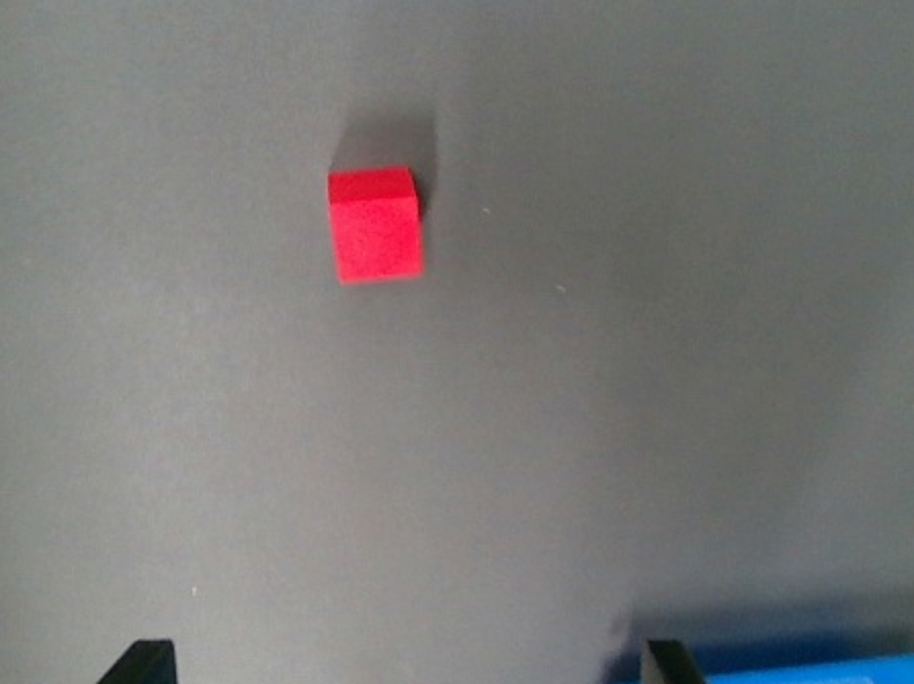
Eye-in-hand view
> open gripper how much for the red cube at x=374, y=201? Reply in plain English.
For the red cube at x=374, y=201, the width is 0.034 meters.
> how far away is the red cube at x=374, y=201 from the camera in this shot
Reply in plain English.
The red cube at x=374, y=201 appears at a camera distance of 0.313 meters.
